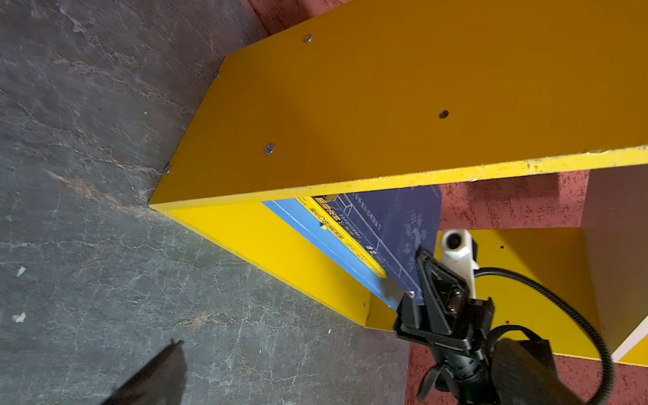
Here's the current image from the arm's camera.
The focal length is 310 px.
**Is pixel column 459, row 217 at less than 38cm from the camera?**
No.

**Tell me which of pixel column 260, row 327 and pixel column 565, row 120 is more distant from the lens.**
Pixel column 260, row 327.

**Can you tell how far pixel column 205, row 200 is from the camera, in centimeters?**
Approximately 26cm.

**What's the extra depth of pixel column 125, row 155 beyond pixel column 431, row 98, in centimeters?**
Approximately 11cm.

